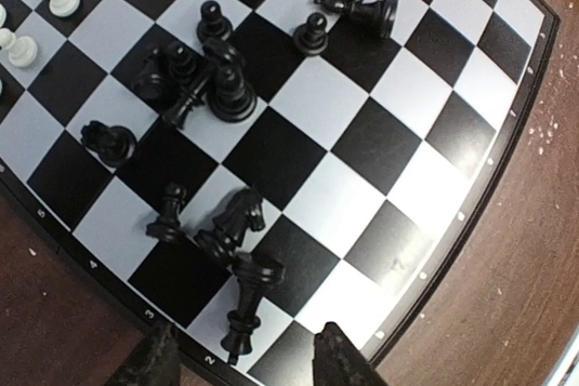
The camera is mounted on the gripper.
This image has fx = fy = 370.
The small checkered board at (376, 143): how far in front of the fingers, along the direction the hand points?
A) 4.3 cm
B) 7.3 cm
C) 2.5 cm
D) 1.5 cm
B) 7.3 cm

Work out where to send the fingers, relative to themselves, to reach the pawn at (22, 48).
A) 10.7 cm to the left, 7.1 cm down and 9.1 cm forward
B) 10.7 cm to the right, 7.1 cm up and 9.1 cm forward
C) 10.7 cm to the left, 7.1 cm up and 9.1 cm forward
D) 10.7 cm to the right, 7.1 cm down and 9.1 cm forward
C) 10.7 cm to the left, 7.1 cm up and 9.1 cm forward

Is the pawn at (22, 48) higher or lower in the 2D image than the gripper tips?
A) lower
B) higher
B) higher

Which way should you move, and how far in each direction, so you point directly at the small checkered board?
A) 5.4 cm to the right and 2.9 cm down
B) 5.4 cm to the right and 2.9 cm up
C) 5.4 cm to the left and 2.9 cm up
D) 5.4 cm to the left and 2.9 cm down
B) 5.4 cm to the right and 2.9 cm up

